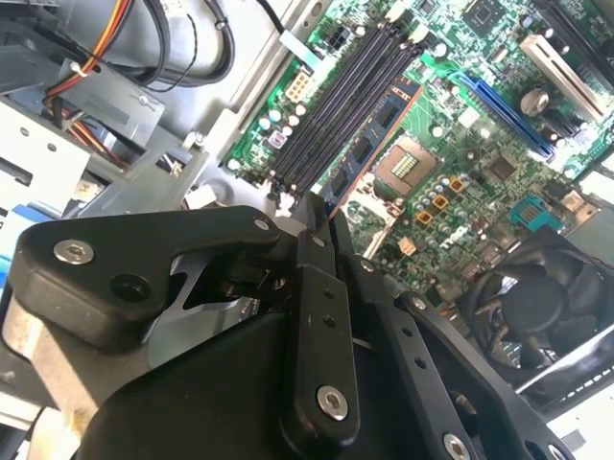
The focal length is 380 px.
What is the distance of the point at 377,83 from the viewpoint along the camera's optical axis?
10.66 inches

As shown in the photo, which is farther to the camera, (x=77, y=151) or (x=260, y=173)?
(x=260, y=173)

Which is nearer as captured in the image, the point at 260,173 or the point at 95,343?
the point at 95,343

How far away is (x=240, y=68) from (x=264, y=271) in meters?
0.22

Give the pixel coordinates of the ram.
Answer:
(374, 135)

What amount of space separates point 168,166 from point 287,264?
0.651 ft

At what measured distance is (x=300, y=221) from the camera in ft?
0.45

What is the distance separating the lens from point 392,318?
0.09 metres

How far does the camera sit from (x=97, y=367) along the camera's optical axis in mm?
63

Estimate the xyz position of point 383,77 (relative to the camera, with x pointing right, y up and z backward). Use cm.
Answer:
(5.5, 10.8, -26.9)

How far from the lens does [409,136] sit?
0.29 metres

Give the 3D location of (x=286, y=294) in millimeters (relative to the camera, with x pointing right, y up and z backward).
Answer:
(-5, -17, -102)

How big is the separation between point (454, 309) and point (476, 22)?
0.733 feet

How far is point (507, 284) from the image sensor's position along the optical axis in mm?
282

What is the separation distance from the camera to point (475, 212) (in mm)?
330

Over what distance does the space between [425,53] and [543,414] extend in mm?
250

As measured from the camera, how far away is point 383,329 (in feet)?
0.29

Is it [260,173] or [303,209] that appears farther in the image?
[260,173]
